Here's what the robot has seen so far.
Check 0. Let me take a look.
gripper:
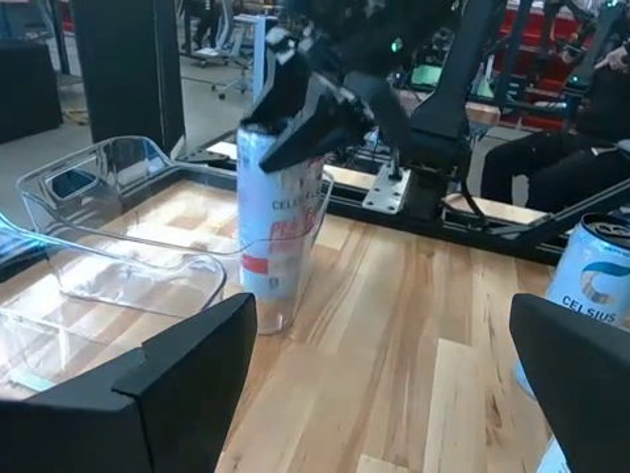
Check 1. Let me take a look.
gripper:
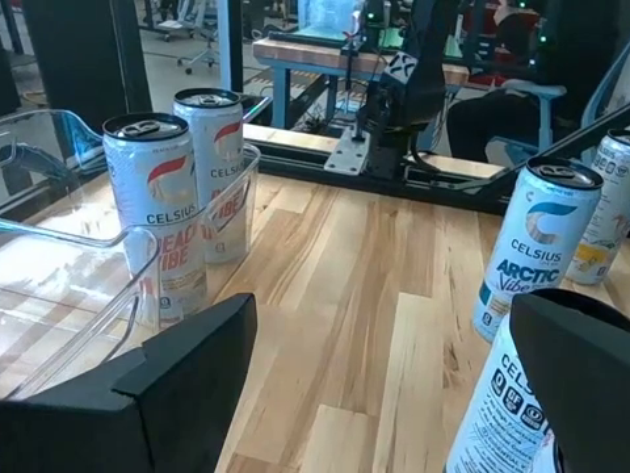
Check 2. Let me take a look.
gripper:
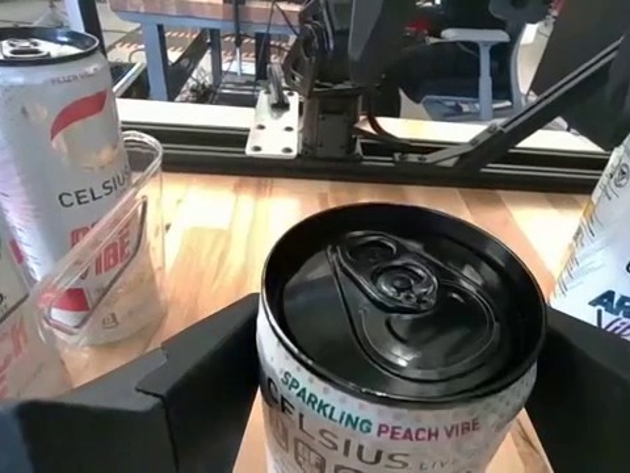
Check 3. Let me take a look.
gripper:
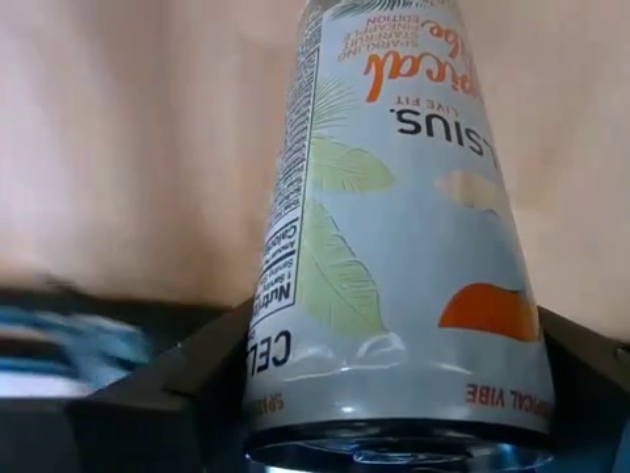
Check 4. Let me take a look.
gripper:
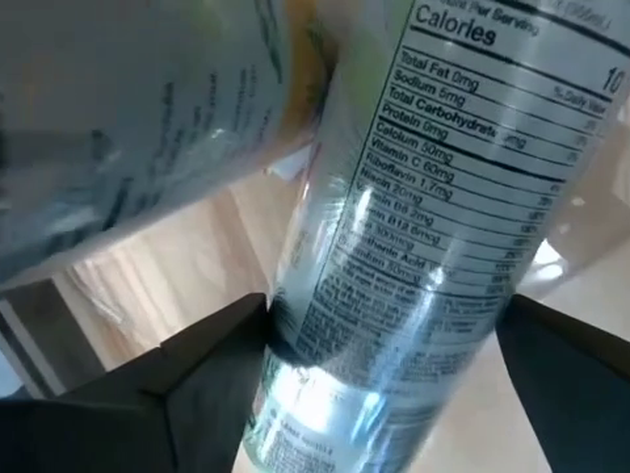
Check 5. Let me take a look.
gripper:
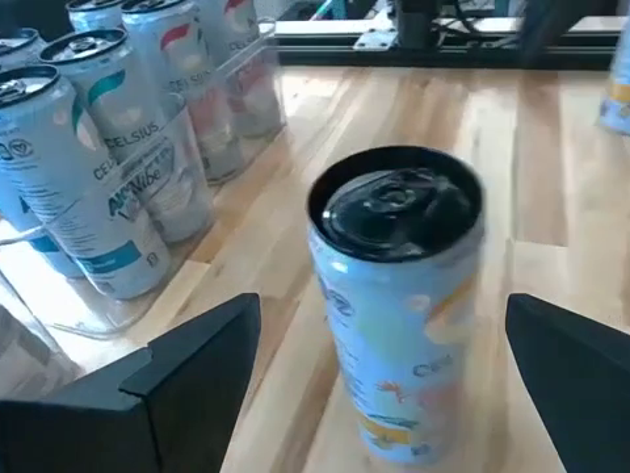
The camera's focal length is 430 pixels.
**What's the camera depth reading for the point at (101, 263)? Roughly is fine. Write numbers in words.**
Thirty centimetres

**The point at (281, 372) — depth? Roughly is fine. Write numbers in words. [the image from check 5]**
Twenty-six centimetres

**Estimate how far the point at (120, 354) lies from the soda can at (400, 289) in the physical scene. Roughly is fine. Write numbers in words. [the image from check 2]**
Twenty-two centimetres

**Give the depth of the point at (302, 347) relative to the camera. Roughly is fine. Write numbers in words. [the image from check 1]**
Thirty-five centimetres

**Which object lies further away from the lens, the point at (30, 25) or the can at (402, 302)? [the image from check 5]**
The point at (30, 25)

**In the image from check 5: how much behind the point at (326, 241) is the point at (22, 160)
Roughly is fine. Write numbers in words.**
Thirteen centimetres

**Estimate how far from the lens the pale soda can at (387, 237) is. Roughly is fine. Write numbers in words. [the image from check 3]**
Seven centimetres

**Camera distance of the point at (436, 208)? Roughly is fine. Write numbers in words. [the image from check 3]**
Seven centimetres

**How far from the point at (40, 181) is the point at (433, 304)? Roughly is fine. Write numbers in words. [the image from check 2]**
Seventeen centimetres

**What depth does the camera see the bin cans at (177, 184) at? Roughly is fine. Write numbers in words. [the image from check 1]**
Thirty-one centimetres

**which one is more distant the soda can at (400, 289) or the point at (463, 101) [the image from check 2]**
The point at (463, 101)

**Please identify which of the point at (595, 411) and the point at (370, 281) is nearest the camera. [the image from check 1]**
The point at (595, 411)

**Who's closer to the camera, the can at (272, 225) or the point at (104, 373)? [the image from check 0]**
The point at (104, 373)

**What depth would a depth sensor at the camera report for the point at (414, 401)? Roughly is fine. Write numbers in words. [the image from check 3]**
Six centimetres

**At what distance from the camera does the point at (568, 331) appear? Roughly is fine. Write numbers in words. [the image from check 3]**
Eight centimetres

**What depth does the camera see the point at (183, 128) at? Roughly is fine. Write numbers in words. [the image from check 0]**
Three hundred twenty-eight centimetres

